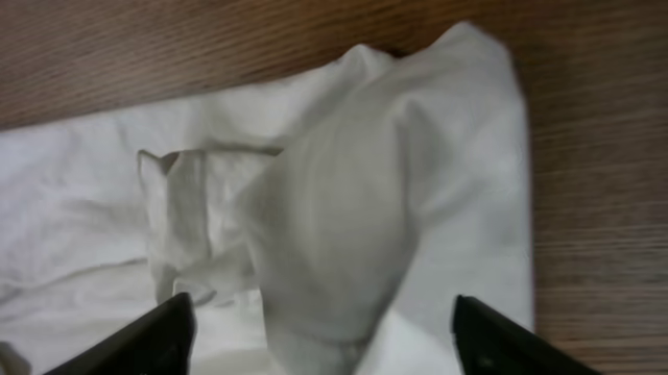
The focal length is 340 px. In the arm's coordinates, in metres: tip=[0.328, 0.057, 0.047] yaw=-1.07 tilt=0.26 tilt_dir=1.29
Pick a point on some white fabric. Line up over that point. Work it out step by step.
White fabric: at (434, 100)
Going straight down, the gripper lands at: (356, 232)
Offset right in the image ≈ 0.030 m
Offset up in the image ≈ 0.057 m
Image right, in the arm's axes = (cos(yaw), sin(yaw)) = (cos(-1.07), sin(-1.07)) = (0.480, -0.877)
Image up, in the arm's axes = (-sin(yaw), cos(yaw)) = (0.877, 0.480)
Move = offset right × image right + offset up × image up = 0.030 × (0.480, -0.877) + 0.057 × (0.877, 0.480) = (0.064, 0.001) m
Target = tip + move = (0.328, 0.057) + (0.064, 0.001) = (0.392, 0.058) m
Length of the move = √(0.064² + 0.001²) = 0.064 m
Lined up to begin with (within 0.02 m)? 0.064 ≥ 0.02, so no
